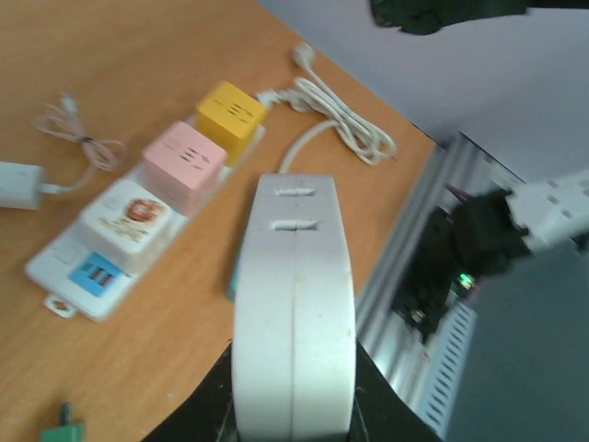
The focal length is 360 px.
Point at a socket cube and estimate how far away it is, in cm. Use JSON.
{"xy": [182, 161], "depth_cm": 34.0}
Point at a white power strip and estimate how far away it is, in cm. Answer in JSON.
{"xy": [66, 253], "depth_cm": 32.2}
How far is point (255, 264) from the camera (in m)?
0.07
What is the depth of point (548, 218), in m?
0.35
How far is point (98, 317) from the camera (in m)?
0.32
